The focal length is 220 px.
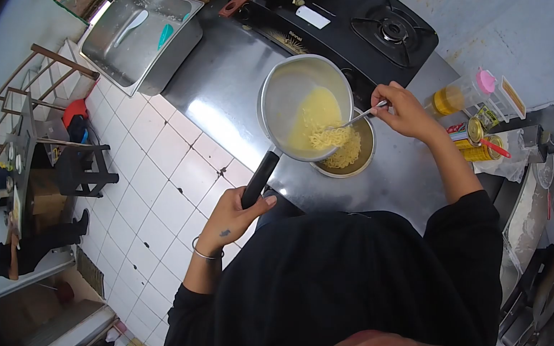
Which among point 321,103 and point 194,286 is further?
point 321,103

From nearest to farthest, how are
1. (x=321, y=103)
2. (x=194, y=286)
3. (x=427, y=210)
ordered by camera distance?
(x=194, y=286)
(x=321, y=103)
(x=427, y=210)

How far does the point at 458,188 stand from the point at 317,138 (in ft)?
0.928

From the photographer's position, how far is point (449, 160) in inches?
10.92

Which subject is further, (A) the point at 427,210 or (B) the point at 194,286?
(A) the point at 427,210

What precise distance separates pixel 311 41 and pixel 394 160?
385mm

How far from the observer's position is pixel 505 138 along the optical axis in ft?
1.297

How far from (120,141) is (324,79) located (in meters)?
1.895

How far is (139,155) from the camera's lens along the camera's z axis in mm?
1545

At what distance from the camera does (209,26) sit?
0.588 meters

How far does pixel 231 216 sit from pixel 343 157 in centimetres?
32.5

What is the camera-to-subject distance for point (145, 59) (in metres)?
0.632

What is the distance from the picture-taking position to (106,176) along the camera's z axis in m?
1.512

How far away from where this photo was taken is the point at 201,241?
1.033ft

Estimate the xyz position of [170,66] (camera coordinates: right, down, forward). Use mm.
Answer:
(-317, -304, 530)

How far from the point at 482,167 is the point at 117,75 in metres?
1.321

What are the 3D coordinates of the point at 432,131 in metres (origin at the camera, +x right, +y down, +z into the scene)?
(0.254, -0.070, 0.293)

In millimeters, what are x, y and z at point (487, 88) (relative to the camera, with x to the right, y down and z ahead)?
(492, -208, 311)

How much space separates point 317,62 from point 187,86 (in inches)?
16.39

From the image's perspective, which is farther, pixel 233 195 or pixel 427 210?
pixel 427 210

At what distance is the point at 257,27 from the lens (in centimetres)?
53.6

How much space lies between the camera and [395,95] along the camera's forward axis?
12.48 inches

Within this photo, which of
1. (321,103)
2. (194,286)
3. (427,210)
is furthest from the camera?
(427,210)
